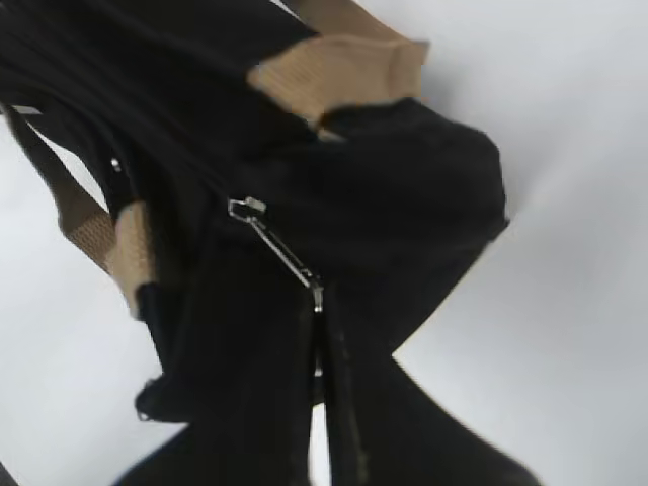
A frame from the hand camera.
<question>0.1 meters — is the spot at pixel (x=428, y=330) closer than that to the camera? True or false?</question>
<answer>False.</answer>
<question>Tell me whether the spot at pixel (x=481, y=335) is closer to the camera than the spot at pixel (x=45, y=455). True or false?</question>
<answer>True.</answer>
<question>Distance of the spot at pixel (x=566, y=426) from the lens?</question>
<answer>0.231 meters.</answer>
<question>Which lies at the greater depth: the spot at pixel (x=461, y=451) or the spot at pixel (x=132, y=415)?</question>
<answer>The spot at pixel (x=132, y=415).</answer>
